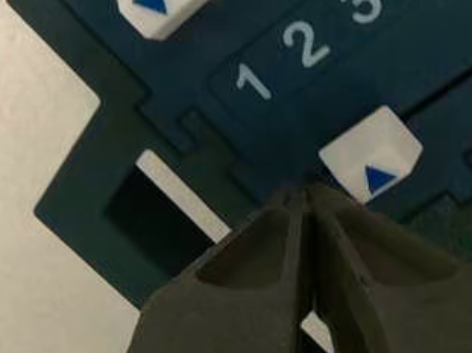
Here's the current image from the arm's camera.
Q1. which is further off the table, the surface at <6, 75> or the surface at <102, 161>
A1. The surface at <102, 161>.

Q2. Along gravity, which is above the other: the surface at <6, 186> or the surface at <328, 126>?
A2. The surface at <328, 126>.

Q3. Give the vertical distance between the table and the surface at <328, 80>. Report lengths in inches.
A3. 3.5 inches.

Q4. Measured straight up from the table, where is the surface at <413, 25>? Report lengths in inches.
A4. 3.5 inches.

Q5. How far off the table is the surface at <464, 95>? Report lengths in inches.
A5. 3.5 inches.

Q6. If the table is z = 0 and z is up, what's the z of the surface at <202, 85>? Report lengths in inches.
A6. 3.5 inches.

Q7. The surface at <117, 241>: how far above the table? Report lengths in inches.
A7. 3.5 inches.

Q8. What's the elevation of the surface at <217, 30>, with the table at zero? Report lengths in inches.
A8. 3.5 inches.

